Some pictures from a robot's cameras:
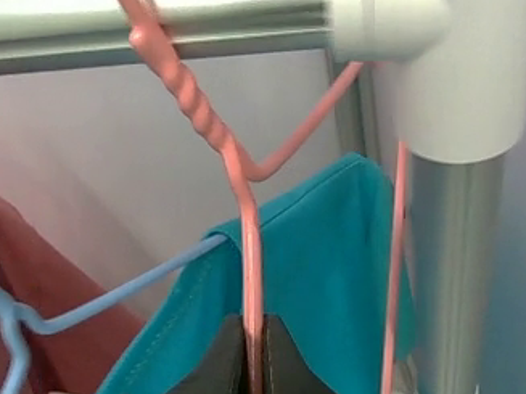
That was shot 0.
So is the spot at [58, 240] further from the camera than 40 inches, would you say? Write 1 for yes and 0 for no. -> 0
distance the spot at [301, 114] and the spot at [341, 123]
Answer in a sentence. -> The Euclidean distance from the spot at [301, 114] to the spot at [341, 123] measures 1.4 inches.
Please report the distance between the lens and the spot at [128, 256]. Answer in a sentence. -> The range from the camera to the spot at [128, 256] is 24.6 inches.
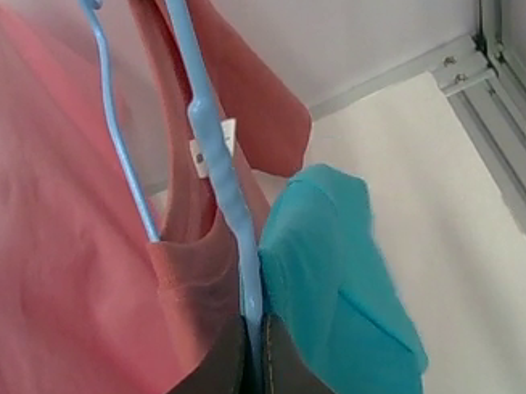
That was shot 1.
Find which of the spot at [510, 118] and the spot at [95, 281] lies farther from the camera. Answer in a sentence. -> Between the spot at [510, 118] and the spot at [95, 281], the one lying at greater depth is the spot at [510, 118].
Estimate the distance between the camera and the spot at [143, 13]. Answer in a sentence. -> Looking through the camera, the spot at [143, 13] is about 14.2 inches away.
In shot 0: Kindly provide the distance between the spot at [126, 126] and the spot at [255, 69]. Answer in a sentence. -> The spot at [126, 126] and the spot at [255, 69] sit about 4.5 inches from each other.
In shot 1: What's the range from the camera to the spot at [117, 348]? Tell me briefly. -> The spot at [117, 348] sits 17.5 inches from the camera.
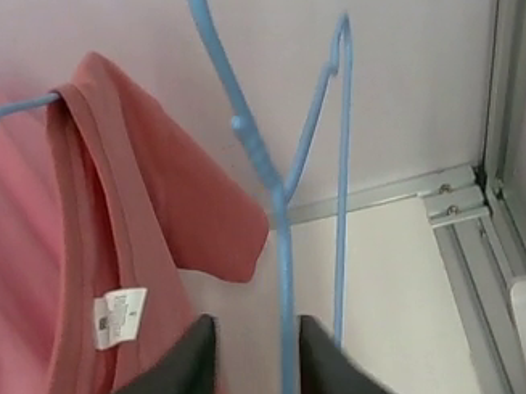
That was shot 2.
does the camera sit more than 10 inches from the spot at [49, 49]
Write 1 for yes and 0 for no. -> 1
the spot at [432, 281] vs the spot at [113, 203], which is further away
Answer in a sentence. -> Of the spot at [432, 281] and the spot at [113, 203], the one with the larger depth is the spot at [432, 281].
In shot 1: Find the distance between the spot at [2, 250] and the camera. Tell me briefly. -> The spot at [2, 250] sits 13.2 inches from the camera.
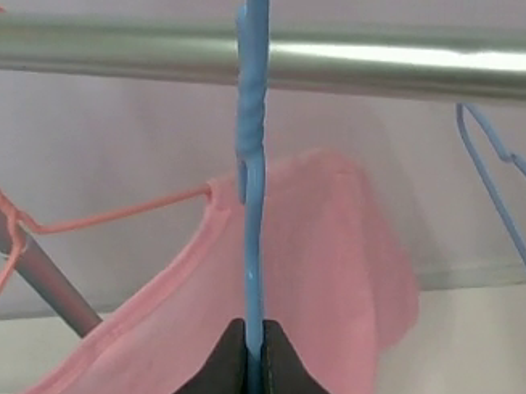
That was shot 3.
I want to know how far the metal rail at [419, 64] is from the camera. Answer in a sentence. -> The range from the camera to the metal rail at [419, 64] is 6.6 inches.
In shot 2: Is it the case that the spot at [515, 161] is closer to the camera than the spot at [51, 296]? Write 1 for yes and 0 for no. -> 0
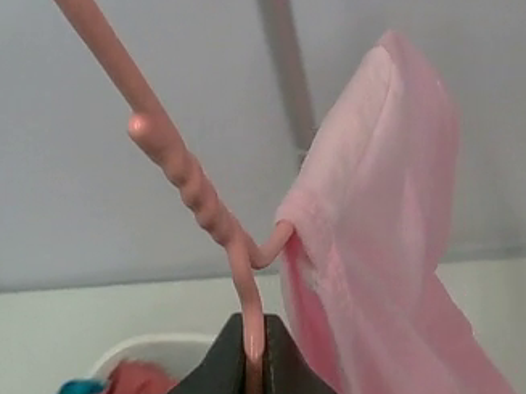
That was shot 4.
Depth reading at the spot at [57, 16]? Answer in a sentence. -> The range from the camera to the spot at [57, 16] is 25.7 inches.
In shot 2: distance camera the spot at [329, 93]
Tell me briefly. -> The spot at [329, 93] is at a depth of 23.4 inches.
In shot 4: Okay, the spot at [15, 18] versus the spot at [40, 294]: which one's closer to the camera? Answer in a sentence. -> Of the spot at [40, 294] and the spot at [15, 18], the one nearer the lens is the spot at [15, 18].
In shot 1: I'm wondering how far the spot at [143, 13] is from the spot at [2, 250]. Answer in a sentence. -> As the crow flies, the spot at [2, 250] to the spot at [143, 13] is 6.0 inches.
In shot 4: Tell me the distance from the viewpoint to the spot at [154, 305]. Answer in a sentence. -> The camera is separated from the spot at [154, 305] by 36.3 inches.
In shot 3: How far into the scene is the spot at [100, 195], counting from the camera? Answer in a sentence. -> Looking through the camera, the spot at [100, 195] is about 26.1 inches away.
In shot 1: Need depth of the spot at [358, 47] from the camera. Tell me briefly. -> The spot at [358, 47] is at a depth of 28.4 inches.
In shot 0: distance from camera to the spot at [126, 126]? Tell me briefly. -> The camera depth at the spot at [126, 126] is 20.5 inches.
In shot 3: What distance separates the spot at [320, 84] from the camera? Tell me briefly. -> The spot at [320, 84] sits 7.0 inches from the camera.
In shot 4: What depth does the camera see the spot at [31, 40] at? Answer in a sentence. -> The photo places the spot at [31, 40] at a depth of 26.7 inches.
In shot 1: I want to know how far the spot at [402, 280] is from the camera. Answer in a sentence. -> The distance from the camera to the spot at [402, 280] is 24.9 inches.
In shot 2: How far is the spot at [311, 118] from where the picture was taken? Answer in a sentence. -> Looking through the camera, the spot at [311, 118] is about 23.8 inches away.
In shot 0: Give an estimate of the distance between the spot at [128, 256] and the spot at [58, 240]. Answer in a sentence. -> A straight line from the spot at [128, 256] to the spot at [58, 240] would be 2.7 inches long.
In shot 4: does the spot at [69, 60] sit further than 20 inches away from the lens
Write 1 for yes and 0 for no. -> 1
